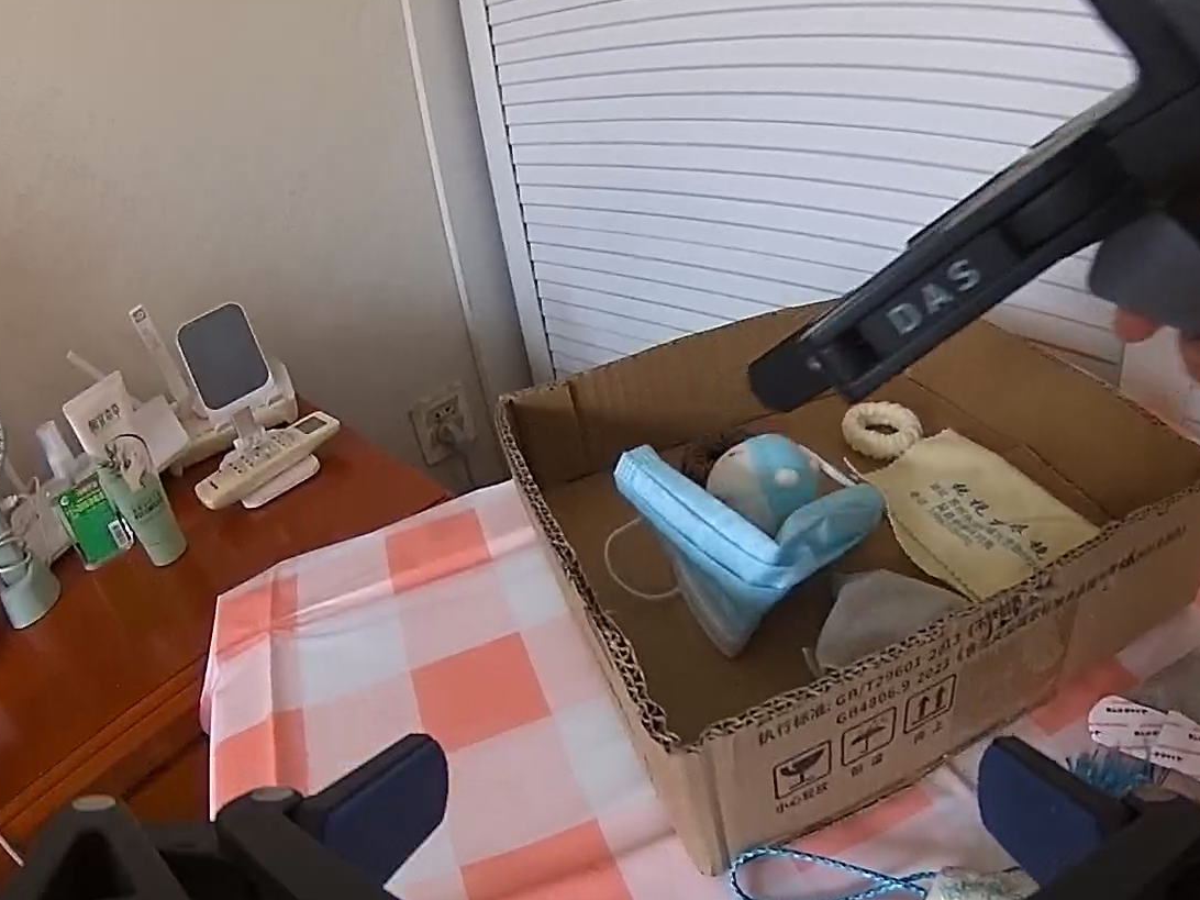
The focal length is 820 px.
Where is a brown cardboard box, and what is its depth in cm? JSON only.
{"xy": [755, 751], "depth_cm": 22.9}
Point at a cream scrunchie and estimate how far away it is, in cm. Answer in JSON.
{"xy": [877, 428], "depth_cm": 45.0}
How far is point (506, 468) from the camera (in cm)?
114.1
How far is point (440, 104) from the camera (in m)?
0.833
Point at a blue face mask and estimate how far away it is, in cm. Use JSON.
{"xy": [731, 571], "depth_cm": 30.6}
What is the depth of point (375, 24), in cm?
73.6
